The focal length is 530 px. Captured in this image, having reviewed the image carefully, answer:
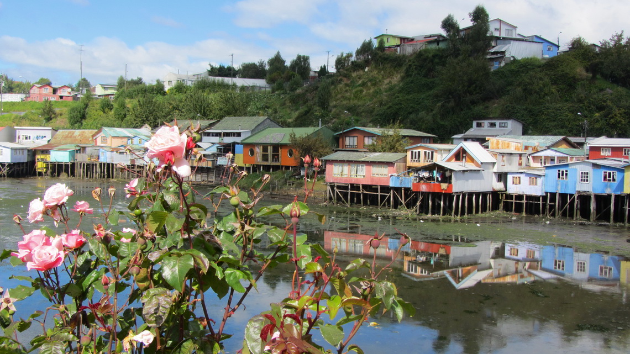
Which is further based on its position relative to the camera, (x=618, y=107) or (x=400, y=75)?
(x=400, y=75)

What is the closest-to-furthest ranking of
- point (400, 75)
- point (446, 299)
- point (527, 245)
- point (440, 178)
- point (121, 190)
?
point (446, 299) < point (527, 245) < point (440, 178) < point (121, 190) < point (400, 75)

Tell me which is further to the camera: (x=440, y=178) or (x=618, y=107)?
(x=618, y=107)

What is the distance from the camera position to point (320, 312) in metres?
2.83

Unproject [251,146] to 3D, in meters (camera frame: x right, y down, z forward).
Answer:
(-5.57, -2.72, 46.69)

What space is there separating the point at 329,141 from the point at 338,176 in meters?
7.53

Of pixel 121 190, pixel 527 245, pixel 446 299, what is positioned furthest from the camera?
pixel 121 190

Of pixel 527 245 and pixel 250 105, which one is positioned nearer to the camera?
pixel 527 245

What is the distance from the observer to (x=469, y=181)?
32.5 metres

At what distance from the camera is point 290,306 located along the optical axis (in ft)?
8.31

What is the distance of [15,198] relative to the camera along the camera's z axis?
3600cm

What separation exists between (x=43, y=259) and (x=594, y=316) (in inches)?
605

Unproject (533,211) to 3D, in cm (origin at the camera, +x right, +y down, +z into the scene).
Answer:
(1373, 216, 3341)

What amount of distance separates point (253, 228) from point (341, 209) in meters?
32.1

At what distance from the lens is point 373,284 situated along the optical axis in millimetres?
2658

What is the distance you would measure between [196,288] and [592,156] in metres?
37.0

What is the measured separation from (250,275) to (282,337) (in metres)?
0.53

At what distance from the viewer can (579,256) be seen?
869 inches

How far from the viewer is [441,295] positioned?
53.1 feet

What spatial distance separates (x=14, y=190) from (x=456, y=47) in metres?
47.4

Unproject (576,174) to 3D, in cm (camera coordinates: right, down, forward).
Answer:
(1536, -16, 3112)

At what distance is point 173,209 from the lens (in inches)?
121

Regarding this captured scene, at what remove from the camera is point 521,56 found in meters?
61.3
